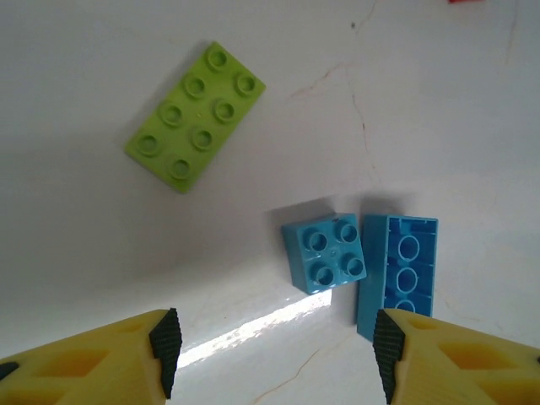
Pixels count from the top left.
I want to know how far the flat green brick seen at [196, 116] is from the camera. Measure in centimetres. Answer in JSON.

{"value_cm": 14.4}

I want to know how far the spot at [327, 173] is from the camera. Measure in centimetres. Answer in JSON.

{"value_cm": 17.4}

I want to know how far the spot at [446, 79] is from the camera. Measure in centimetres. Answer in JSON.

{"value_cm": 20.0}

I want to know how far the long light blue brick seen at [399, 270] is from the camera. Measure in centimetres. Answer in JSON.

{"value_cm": 16.2}

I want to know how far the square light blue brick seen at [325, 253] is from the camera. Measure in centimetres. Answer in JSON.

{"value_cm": 15.3}

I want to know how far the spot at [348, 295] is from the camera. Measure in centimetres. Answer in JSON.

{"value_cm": 17.7}

